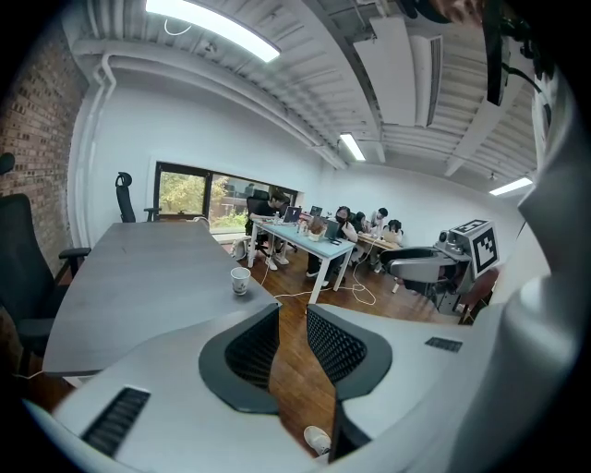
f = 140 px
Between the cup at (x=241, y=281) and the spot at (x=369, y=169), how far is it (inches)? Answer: 178.0 in
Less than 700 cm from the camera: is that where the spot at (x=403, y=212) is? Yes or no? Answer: yes
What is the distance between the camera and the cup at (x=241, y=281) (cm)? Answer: 47.0 cm
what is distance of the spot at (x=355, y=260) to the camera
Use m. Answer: 2.979 m
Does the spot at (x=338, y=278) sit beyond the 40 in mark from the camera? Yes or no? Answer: yes
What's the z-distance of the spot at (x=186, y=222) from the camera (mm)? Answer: 1091 mm
